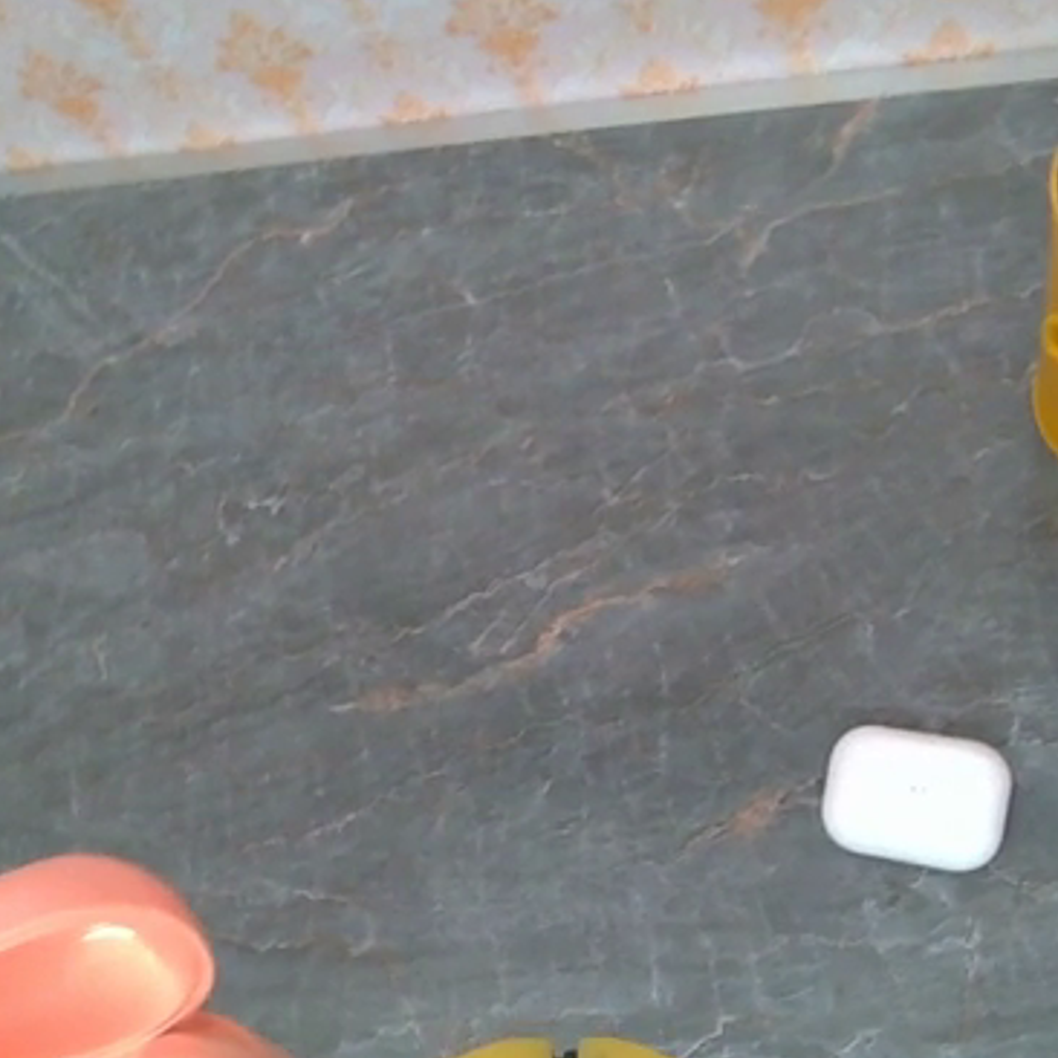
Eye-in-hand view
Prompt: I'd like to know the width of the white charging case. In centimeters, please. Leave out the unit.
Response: 5.7

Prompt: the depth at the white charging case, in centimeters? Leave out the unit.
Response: 37.6

